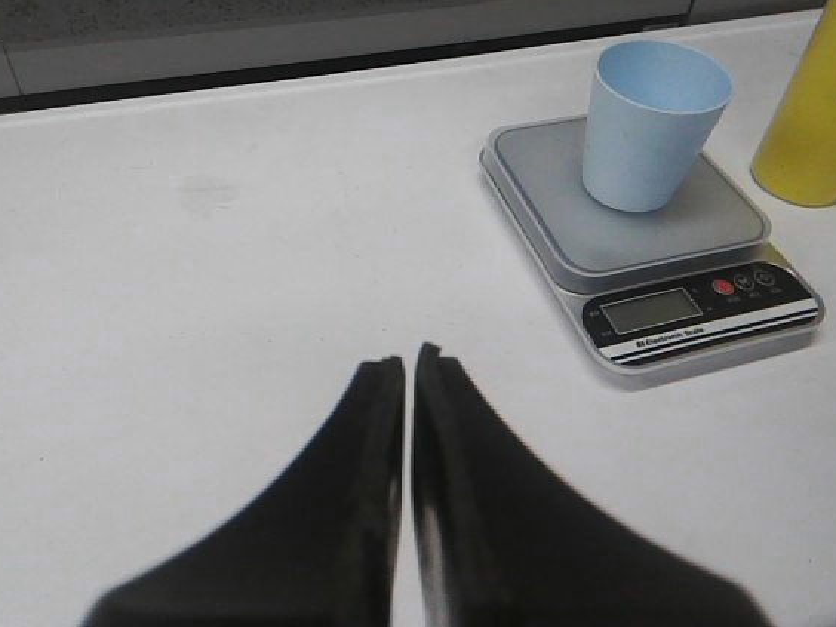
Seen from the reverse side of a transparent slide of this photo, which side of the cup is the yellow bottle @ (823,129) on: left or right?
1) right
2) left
2)
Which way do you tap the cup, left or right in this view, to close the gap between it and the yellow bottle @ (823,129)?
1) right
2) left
1)
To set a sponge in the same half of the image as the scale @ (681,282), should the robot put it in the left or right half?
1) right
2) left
1)
